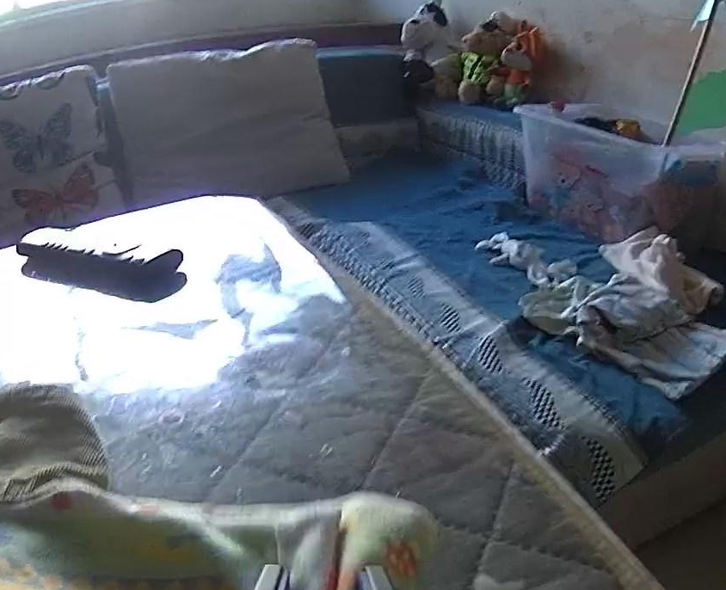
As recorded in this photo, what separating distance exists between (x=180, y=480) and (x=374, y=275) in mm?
957

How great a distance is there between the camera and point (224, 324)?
359 millimetres

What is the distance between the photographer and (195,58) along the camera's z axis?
1690mm

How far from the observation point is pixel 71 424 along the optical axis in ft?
0.781

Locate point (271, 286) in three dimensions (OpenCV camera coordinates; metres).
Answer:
(-0.057, -0.006, 0.402)

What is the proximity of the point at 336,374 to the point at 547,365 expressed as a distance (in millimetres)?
653

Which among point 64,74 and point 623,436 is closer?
point 623,436

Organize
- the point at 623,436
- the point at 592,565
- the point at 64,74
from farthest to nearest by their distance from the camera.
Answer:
the point at 64,74, the point at 623,436, the point at 592,565

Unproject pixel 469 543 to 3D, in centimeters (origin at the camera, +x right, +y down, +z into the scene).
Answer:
(3.8, 8.4, 20.6)

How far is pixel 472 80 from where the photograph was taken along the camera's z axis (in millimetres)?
1824

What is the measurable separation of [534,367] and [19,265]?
0.685 m

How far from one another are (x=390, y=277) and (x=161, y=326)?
2.742ft

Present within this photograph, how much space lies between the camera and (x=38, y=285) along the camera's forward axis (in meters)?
0.432

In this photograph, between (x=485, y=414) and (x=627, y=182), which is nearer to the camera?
(x=485, y=414)

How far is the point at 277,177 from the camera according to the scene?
1758 mm

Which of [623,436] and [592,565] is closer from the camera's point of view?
[592,565]

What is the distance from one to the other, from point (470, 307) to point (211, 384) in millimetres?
801

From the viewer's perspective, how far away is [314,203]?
1.640 m

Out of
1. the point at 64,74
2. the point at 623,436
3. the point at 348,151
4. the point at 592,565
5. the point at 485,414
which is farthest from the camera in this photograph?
the point at 348,151

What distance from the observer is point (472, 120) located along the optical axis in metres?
1.739

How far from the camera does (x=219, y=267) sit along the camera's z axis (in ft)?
1.426

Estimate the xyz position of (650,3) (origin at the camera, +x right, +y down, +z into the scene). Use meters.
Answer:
(0.689, -0.738, 1.324)

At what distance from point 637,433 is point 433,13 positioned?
1.686 metres
